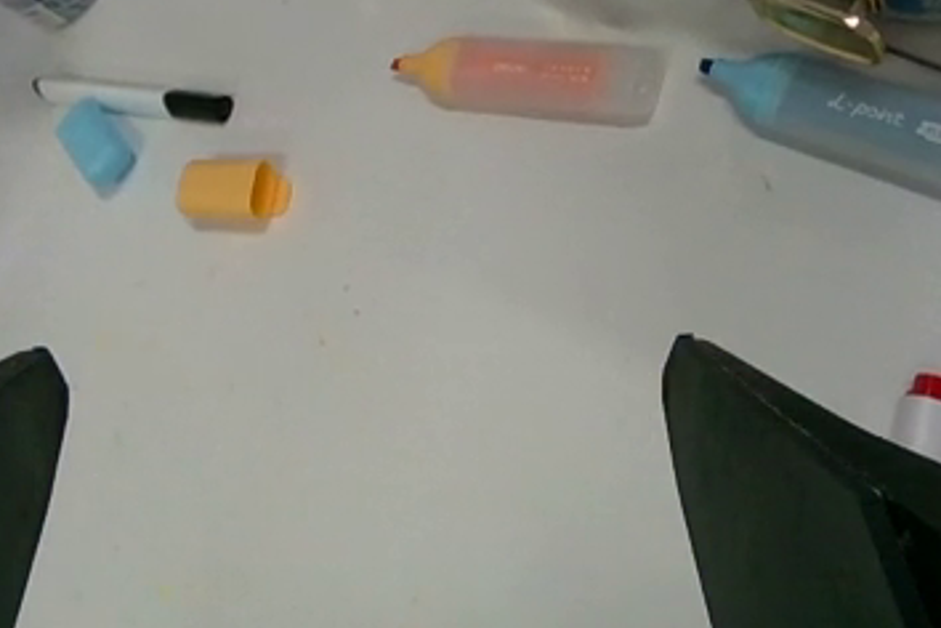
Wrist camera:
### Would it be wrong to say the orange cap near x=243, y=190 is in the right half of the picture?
yes

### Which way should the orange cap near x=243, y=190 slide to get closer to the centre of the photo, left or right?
right

